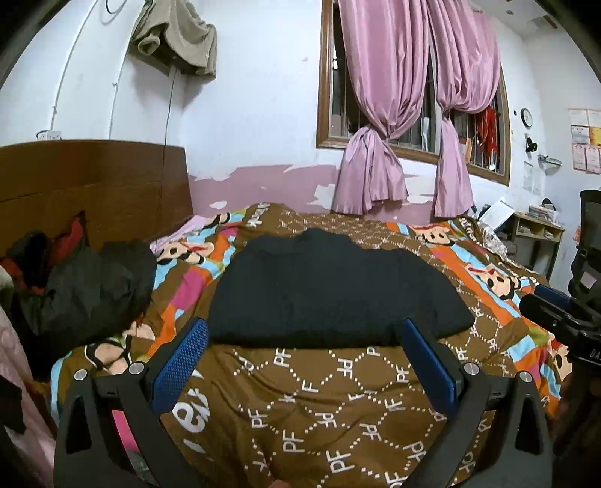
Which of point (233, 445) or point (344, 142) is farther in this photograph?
point (344, 142)

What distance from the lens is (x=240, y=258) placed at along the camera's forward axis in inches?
17.72

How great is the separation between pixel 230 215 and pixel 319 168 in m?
0.642

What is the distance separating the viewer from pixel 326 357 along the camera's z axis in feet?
1.174

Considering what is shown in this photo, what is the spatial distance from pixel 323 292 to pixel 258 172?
4.035 feet

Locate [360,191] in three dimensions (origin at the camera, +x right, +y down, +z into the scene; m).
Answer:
(0.365, -0.386, 1.372)

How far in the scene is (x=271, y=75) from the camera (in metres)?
1.173

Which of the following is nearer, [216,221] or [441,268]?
[441,268]

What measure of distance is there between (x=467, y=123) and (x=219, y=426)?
223.8cm

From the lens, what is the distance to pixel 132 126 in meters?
0.759

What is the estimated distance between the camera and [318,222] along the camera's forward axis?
1272mm

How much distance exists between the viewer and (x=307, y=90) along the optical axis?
4.016ft

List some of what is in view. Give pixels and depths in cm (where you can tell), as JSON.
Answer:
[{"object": "black knit garment", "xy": [330, 289], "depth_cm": 38.4}, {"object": "black chair", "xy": [586, 244]}, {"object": "small shelf", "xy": [537, 229]}, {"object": "patterned bedspread", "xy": [300, 405], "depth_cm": 28.8}, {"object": "wooden headboard", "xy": [94, 180]}]

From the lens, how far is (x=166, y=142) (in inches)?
42.35

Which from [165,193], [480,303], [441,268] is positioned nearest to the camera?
[480,303]

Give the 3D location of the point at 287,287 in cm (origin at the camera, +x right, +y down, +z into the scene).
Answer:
(-2.6, 5.8, 38.8)

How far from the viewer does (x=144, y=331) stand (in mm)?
398

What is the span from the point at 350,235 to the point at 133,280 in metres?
0.900
